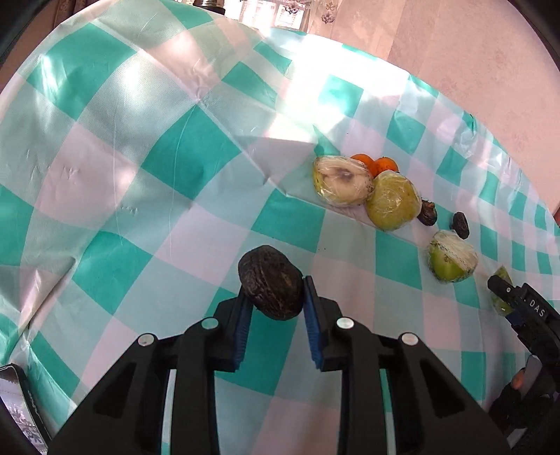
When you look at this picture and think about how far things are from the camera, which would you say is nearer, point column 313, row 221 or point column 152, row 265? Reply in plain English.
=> I'd say point column 152, row 265.
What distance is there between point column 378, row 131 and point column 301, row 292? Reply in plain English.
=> They're about 10.8 inches apart.
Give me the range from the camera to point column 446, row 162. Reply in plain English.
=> Depth: 10.5 inches.
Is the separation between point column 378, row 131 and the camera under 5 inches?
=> No
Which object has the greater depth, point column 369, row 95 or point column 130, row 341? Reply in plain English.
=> Point column 369, row 95 is further away.
